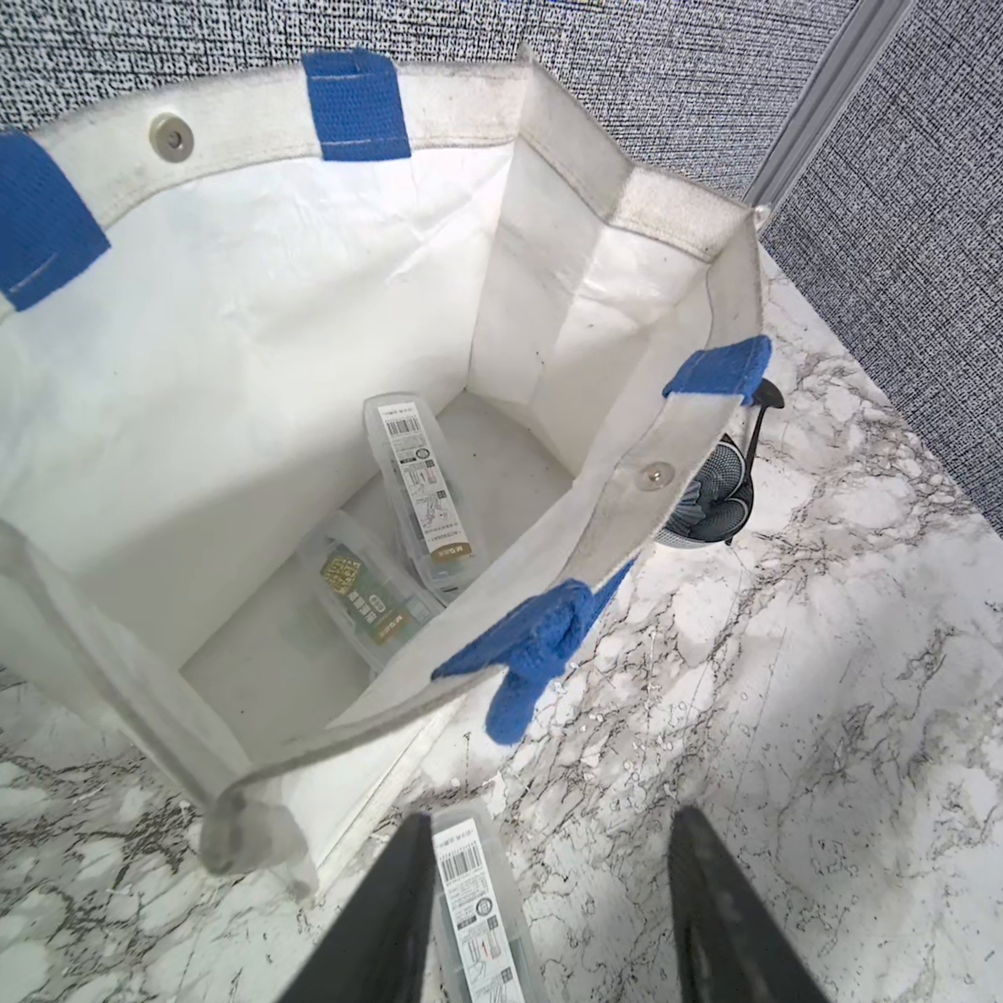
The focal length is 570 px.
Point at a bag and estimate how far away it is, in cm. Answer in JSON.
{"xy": [61, 395], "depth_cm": 19.0}
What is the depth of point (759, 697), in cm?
41.9
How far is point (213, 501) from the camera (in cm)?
29.3
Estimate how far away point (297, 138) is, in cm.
23.7
